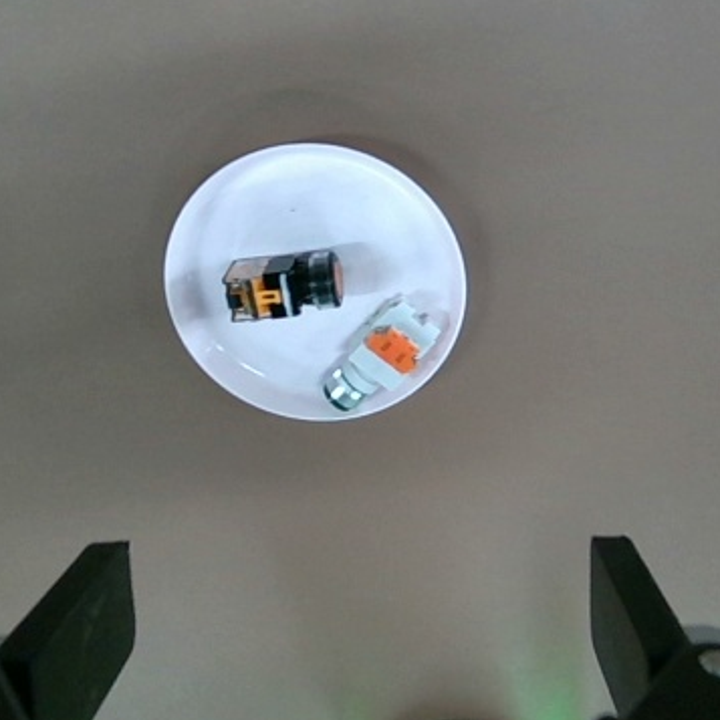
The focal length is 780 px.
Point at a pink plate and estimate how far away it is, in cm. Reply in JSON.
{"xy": [210, 313], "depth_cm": 49.8}
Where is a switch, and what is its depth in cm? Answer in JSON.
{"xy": [279, 283], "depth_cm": 45.7}
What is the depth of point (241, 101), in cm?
45.3
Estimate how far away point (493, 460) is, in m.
0.543
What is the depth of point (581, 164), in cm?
46.4
